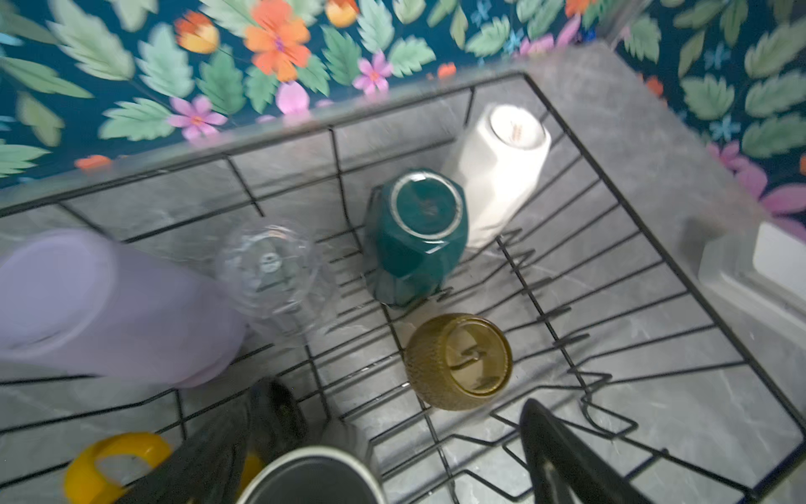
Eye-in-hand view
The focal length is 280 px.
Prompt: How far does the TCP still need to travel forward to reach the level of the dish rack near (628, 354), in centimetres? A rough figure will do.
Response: 16 centimetres

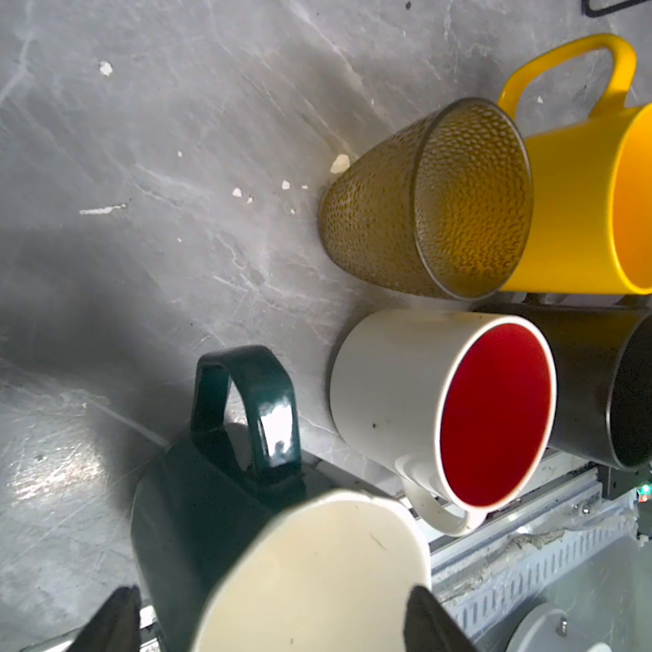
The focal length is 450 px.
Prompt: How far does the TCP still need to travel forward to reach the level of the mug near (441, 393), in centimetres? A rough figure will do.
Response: 9 centimetres

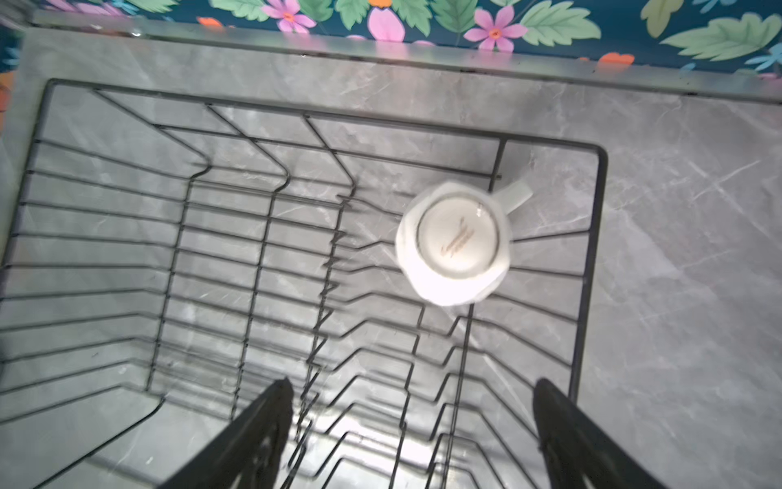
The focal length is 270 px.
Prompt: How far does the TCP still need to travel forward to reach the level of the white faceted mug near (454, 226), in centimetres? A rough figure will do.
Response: 8 centimetres

